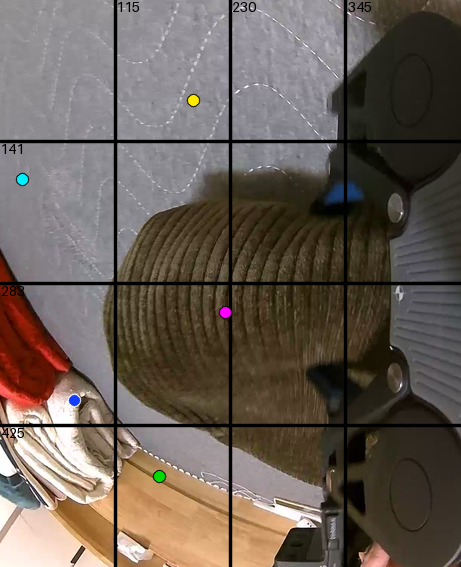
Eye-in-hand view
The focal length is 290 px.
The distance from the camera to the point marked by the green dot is 1029 millimeters.
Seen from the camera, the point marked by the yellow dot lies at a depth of 166 millimeters.
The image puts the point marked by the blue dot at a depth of 770 millimeters.
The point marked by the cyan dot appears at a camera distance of 326 millimeters.
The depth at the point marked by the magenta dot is 114 millimeters.
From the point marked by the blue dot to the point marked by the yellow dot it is 912 millimeters.
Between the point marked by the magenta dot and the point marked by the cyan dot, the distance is 408 millimeters.
